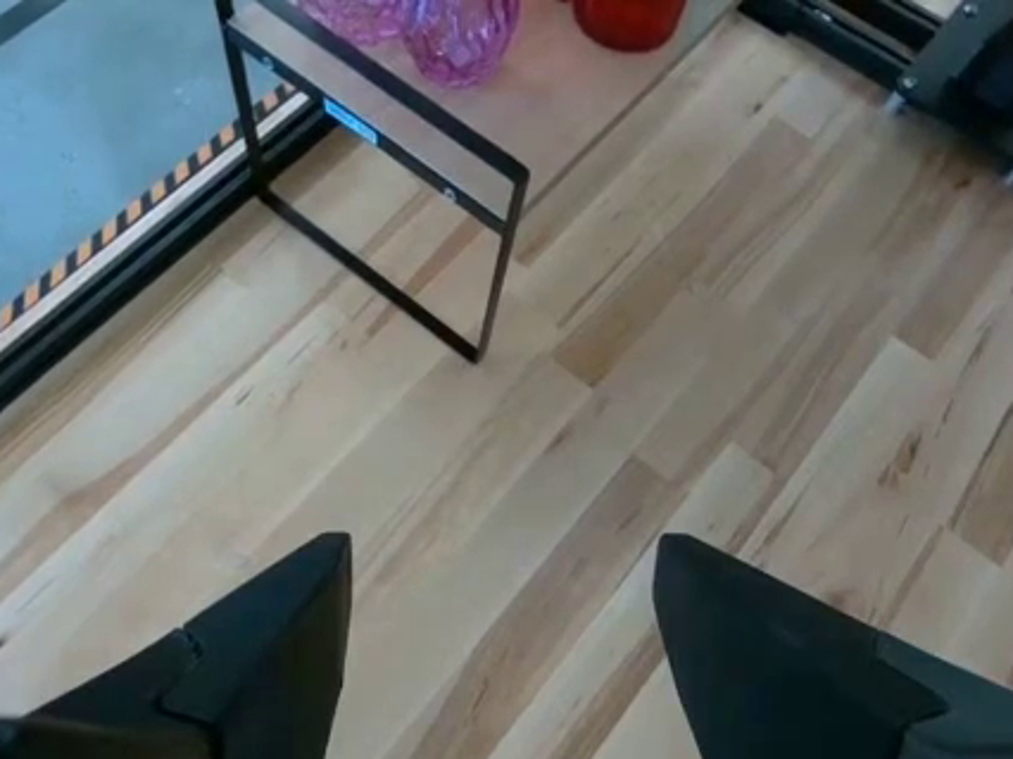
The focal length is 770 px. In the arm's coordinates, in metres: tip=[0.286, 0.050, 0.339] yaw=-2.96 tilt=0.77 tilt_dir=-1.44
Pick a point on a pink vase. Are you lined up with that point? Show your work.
Pink vase: pixel (464, 46)
Going straight down, the gripper lands at: (434, 727)
Error right in the image ≈ 0.008 m
Error up in the image ≈ 0.307 m
Image right, in the arm's axes = (cos(yaw), sin(yaw)) = (cos(-2.96), sin(-2.96)) = (-0.984, -0.181)
Image up, in the arm's axes = (-sin(yaw), cos(yaw)) = (0.181, -0.984)
Move = error right × image right + error up × image up = 0.008 × (-0.984, -0.181) + 0.307 × (0.181, -0.984) = (0.048, -0.304) m
Target = tip + move = (0.286, 0.050) + (0.048, -0.304) = (0.334, -0.254) m
Length of the move = √(0.048² + (-0.304)²) = 0.308 m
Lined up (within 0.02 m)? 0.308 ≥ 0.02, so no
